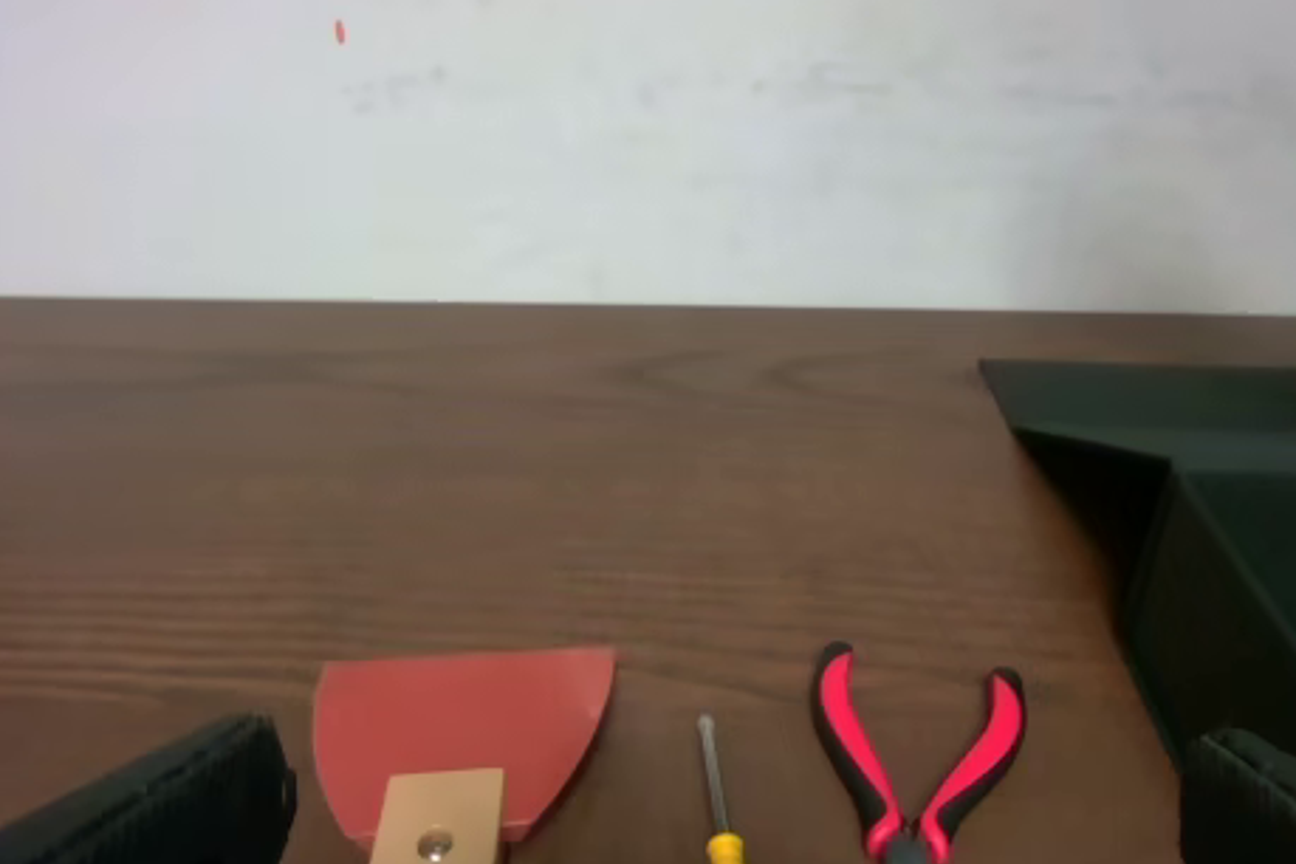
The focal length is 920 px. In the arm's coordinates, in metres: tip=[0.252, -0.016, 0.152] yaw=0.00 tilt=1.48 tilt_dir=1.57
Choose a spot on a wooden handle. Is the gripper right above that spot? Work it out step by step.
Wooden handle: pixel (436, 851)
Spot straight below the gripper: below the image
Offset right in the image ≈ -0.081 m
Offset up in the image ≈ 0.097 m
Image right, in the arm's axes = (cos(yaw), sin(yaw)) = (cos(0.00), sin(0.00)) = (1.000, 0.000)
Image up, in the arm's axes = (-sin(yaw), cos(yaw)) = (0.000, 1.000)
Move = offset right × image right + offset up × image up = -0.081 × (1.000, 0.000) + 0.097 × (0.000, 1.000) = (-0.081, 0.097) m
Target = tip + move = (0.252, -0.016) + (-0.081, 0.097) = (0.171, 0.081) m
Length of the move = √((-0.081)² + 0.097²) = 0.126 m
Lined up (within 0.02 m)? 0.126 ≥ 0.02, so no
